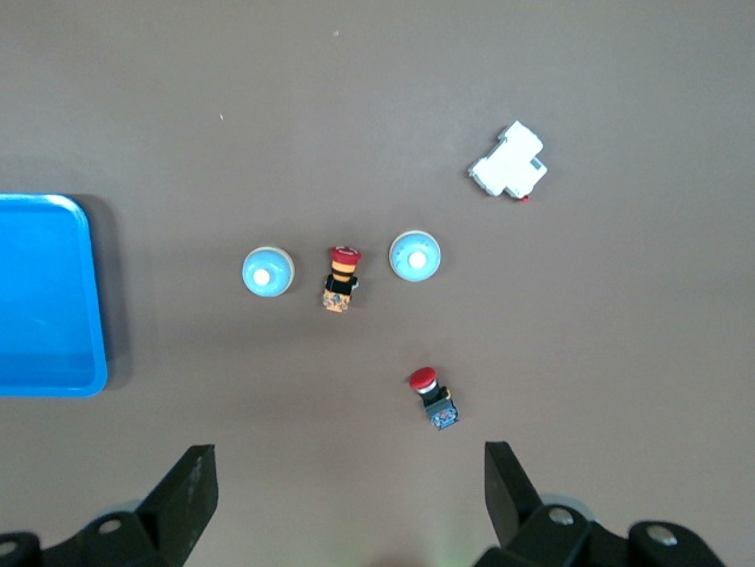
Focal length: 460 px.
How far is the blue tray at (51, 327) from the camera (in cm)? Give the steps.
Actual span ≈ 26.3 cm
Edges: (53, 195), (53, 396)
Span in pixels = 396 − 195 = 201 px
Depth = focal length × actual span / span in pixels = 460 × 26.3 / 201 = 60.2 cm
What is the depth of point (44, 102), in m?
0.55
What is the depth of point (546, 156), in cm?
55.3
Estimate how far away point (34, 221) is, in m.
0.57
